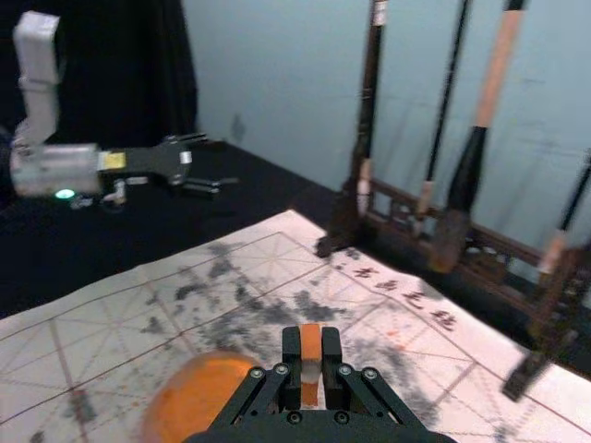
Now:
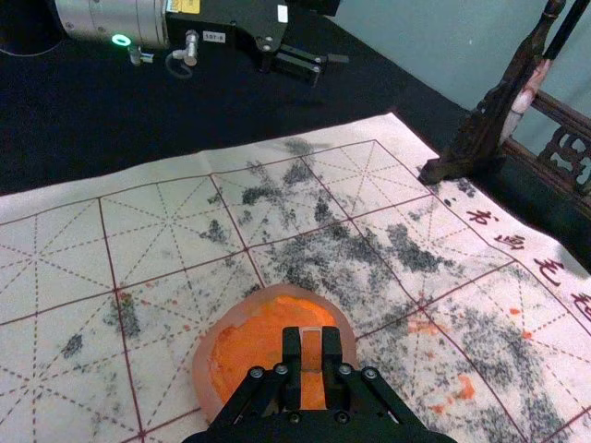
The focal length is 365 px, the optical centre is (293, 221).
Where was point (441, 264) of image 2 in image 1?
[337, 313]
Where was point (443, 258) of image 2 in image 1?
[338, 308]
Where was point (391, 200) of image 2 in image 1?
[295, 274]
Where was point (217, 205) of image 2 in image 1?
[154, 305]
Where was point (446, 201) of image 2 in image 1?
[338, 266]
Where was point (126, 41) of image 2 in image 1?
[69, 194]
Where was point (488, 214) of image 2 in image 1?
[370, 269]
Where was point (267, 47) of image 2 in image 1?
[176, 181]
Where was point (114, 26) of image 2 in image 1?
[58, 185]
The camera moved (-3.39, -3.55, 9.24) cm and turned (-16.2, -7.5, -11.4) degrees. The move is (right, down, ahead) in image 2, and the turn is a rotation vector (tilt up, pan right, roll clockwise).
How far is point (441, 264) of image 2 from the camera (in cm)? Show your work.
In image 1: (337, 313)
Lens distortion: small
Without the rotation = (337, 313) rotated by (16.2, 7.5, 11.4) degrees = (375, 221)
Disparity in x = 375 - 441 = -66 px
Pixels from centre = 375 - 293 = 82 px
Depth = (focal length * move right - pixels from centre * move ahead) / disparity = (365 * (-3.39) - 82 * 9.24) / (-66) = (-1237.35 - 757.68) / (-66) = -1995.03 / (-66) = 30.2 cm
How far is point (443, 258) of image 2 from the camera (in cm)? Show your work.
In image 1: (338, 308)
Lens distortion: small
Without the rotation = (338, 308) rotated by (16.2, 7.5, 11.4) degrees = (378, 216)
Disparity in x = 378 - 443 = -65 px
Pixels from centre = 378 - 293 = 85 px
Depth = (focal length * move right - pixels from centre * move ahead) / disparity = (365 * (-3.39) - 85 * 9.24) / (-65) = (-1237.35 - 785.4) / (-65) = -2022.75 / (-65) = 31.1 cm
